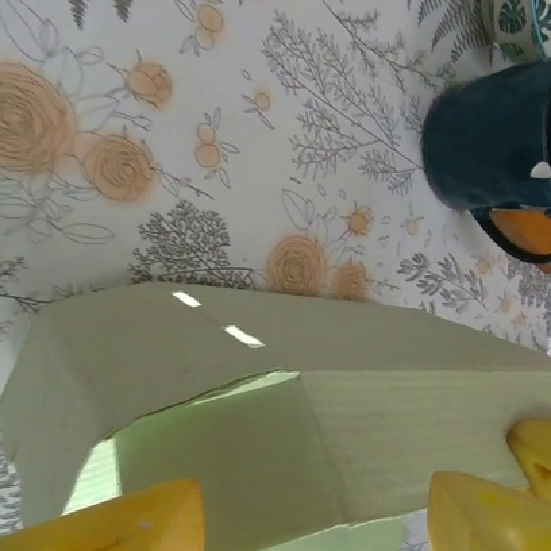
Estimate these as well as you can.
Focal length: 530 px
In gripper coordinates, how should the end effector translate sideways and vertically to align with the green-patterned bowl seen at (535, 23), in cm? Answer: 13 centimetres to the right, 9 centimetres up.
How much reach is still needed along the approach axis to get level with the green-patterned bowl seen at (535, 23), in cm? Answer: 29 centimetres.
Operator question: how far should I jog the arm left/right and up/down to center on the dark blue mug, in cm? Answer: 11 centimetres to the right, 3 centimetres up.
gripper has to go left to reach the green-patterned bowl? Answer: No.
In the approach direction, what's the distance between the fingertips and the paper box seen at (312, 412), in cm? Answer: 3 centimetres.
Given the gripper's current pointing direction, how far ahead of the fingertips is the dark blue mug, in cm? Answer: 23 centimetres.
